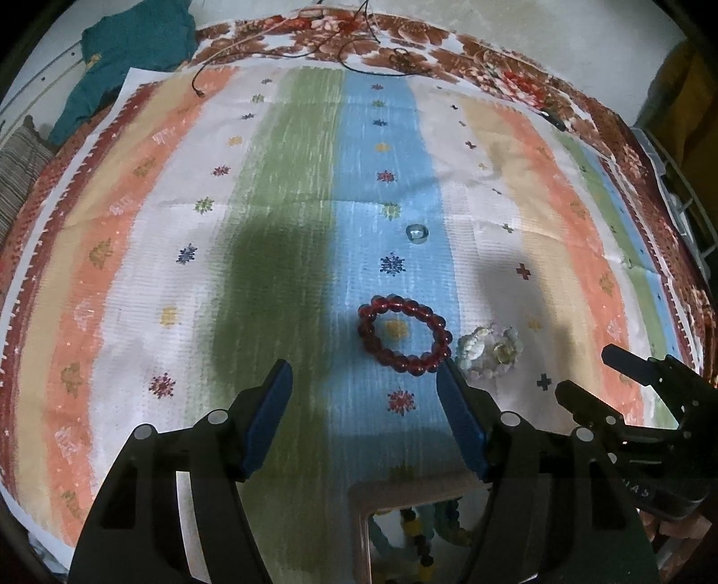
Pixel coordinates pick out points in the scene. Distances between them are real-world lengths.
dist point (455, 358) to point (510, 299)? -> I'd say 8.7 cm.
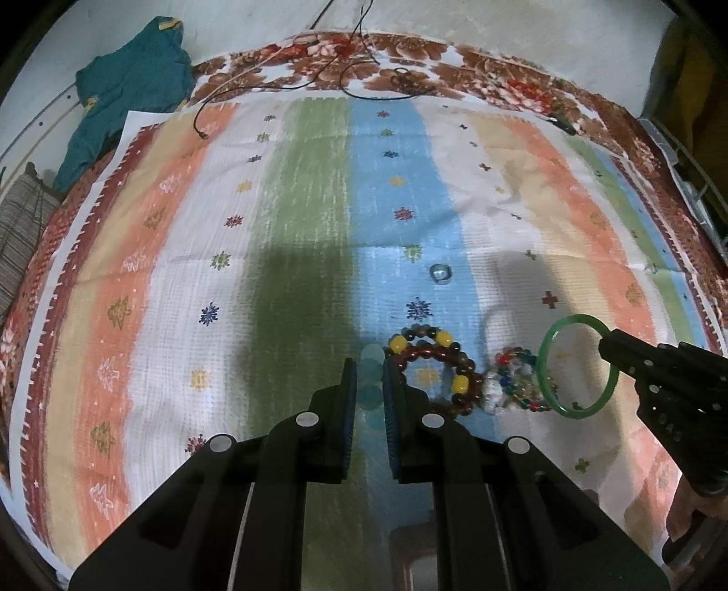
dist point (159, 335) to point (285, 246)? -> I'd say 15.3 cm.
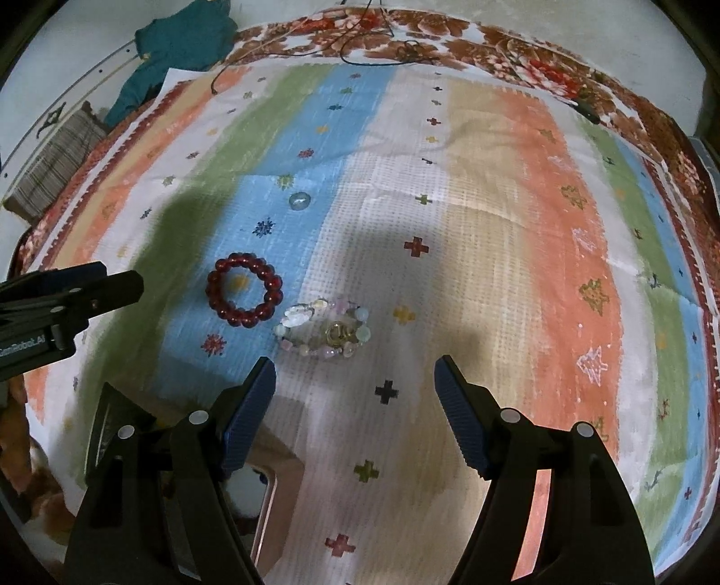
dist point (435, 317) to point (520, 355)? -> I'd say 7.6 cm.
